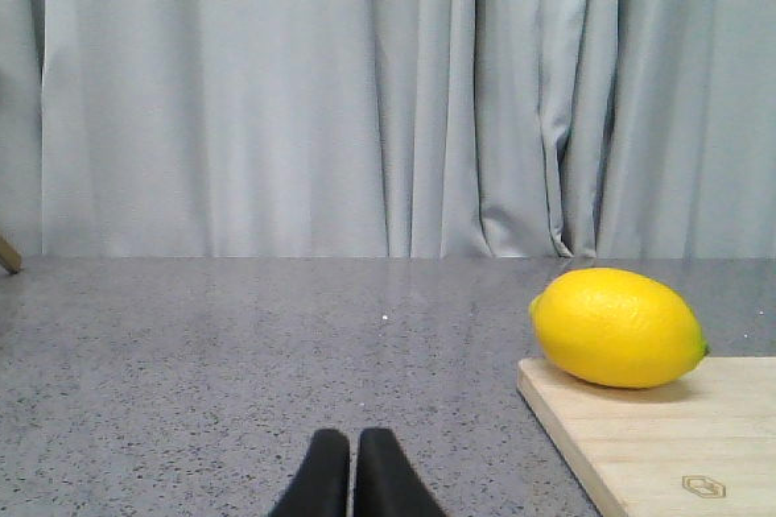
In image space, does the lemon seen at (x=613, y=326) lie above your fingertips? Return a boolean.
True

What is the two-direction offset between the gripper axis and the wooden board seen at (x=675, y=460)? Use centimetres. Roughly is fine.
right 15 and down 10

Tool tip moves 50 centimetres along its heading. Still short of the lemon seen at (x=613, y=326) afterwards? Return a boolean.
False

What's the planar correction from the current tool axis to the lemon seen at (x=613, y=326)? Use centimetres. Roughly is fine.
right 14 and down 6

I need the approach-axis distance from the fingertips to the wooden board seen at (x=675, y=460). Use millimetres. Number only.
148

